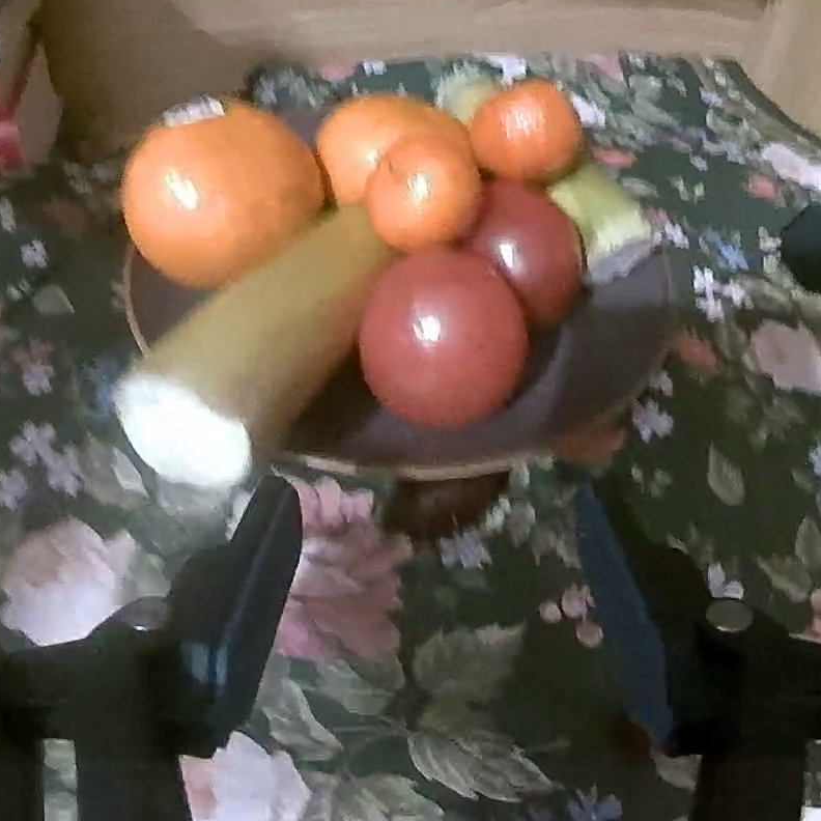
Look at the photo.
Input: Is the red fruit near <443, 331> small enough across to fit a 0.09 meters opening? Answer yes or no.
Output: yes
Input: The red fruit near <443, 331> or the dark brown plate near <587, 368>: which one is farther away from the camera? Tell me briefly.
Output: Probably the dark brown plate.
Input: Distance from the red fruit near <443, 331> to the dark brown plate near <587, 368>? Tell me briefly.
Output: approx 0.062 meters
